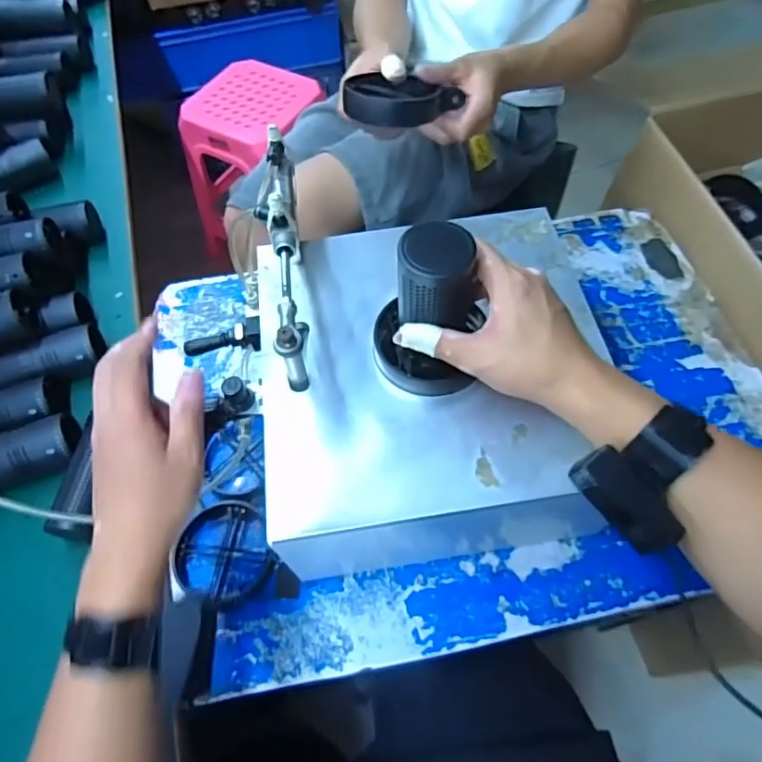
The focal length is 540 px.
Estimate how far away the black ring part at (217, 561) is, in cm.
54.2
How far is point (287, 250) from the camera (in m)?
0.469
